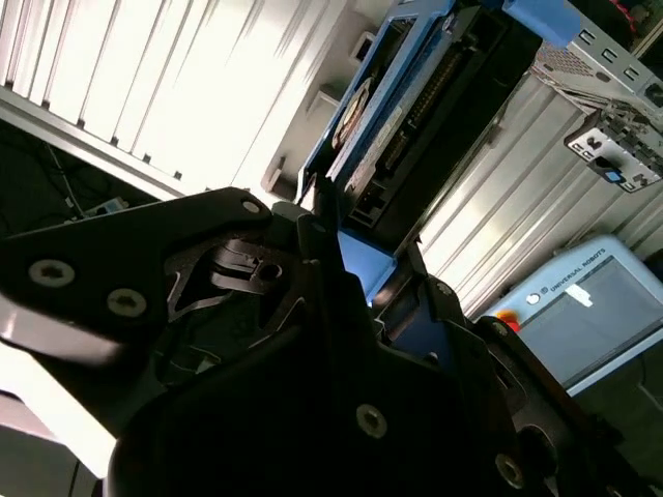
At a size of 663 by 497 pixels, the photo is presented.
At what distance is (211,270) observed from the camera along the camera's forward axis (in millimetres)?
105

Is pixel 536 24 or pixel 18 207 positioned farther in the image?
pixel 18 207

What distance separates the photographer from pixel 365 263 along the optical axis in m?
0.13

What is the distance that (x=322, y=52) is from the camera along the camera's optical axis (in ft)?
1.42

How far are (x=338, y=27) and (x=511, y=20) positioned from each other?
1.165ft

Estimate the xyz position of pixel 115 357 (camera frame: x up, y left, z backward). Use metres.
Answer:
(-0.018, 0.034, -0.064)

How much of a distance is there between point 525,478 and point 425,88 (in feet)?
0.32

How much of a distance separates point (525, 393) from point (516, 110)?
43.5cm

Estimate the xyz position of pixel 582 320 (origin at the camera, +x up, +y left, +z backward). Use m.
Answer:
(-0.103, -0.351, -0.564)

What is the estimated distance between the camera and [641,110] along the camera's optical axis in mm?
313

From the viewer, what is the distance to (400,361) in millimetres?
84

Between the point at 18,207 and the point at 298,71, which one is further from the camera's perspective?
the point at 18,207

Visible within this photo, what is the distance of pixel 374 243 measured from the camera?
134 mm

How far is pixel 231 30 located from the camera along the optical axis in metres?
0.42

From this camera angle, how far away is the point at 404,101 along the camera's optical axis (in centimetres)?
12.5

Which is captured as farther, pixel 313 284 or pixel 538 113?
pixel 538 113

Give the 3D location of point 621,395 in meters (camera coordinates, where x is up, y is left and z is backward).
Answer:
(-0.700, -1.369, -1.906)

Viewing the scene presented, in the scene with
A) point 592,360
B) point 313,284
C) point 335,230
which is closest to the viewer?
point 313,284

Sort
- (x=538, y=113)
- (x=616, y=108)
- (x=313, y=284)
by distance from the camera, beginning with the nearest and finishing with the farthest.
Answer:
1. (x=313, y=284)
2. (x=616, y=108)
3. (x=538, y=113)

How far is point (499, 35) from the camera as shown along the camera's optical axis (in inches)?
4.38

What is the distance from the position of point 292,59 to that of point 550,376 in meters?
0.41

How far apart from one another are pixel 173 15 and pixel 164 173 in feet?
0.57

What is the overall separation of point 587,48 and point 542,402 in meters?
0.27
